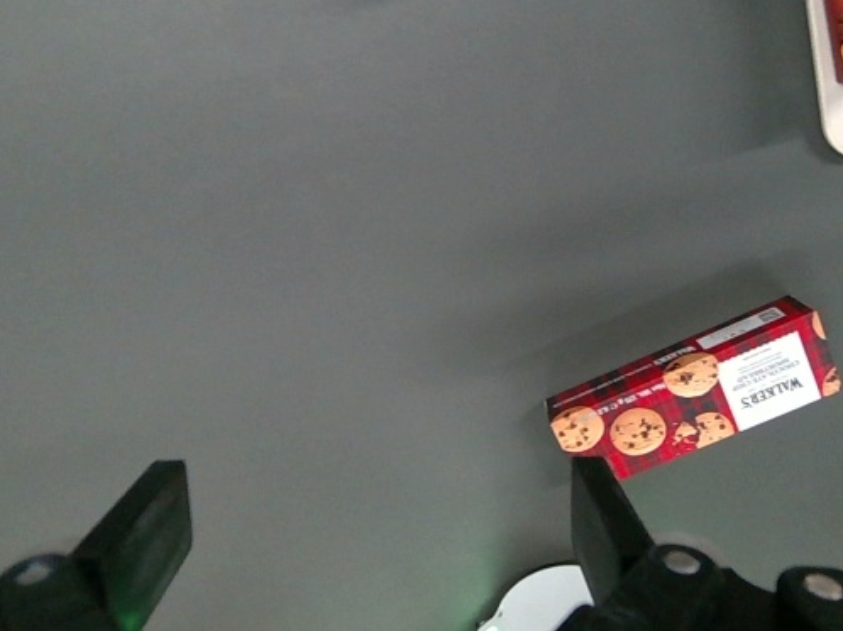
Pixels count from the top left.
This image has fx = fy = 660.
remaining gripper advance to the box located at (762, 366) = 32 centimetres.
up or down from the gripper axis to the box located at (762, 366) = Down.
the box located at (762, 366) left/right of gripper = Right.
